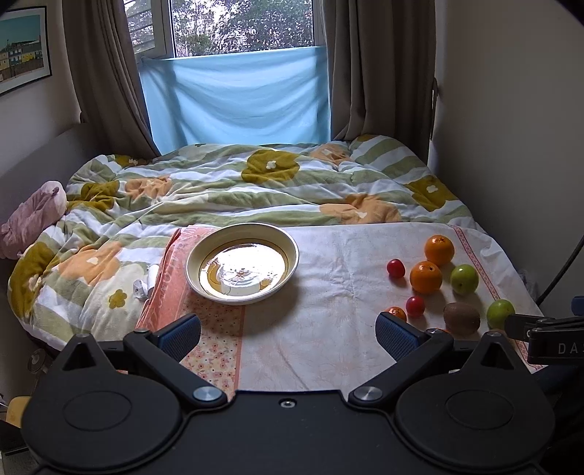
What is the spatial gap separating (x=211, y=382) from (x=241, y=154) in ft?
3.715

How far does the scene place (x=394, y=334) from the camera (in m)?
0.118

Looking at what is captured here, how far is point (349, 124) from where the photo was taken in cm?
131.2

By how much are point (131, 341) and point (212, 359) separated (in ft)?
0.979

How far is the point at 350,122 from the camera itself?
129.3 cm

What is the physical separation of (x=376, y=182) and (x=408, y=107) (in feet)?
2.379

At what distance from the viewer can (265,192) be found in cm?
102.1

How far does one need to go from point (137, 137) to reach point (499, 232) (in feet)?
6.538

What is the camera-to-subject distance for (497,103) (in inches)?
29.54

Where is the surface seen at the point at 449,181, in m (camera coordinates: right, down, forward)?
(0.888, -0.397, 1.270)

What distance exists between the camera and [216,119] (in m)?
1.516

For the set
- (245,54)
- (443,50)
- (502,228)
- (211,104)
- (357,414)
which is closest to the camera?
(357,414)

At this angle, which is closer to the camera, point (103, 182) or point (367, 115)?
point (103, 182)

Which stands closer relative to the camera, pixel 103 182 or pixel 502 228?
pixel 502 228

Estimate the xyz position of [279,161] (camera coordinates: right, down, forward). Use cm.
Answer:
(-3.8, -40.1, 113.4)

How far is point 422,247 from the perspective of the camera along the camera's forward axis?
0.512 metres

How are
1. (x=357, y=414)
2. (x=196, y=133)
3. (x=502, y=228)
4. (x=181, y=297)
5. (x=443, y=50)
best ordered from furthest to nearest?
(x=196, y=133) → (x=443, y=50) → (x=502, y=228) → (x=181, y=297) → (x=357, y=414)

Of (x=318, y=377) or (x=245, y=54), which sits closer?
(x=318, y=377)

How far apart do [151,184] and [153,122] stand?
691 mm

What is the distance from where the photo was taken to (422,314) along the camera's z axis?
1.283 feet

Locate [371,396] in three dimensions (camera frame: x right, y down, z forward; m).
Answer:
(0.021, 0.037, 0.061)

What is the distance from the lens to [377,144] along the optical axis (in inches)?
48.03

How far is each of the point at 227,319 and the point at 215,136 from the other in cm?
149.4
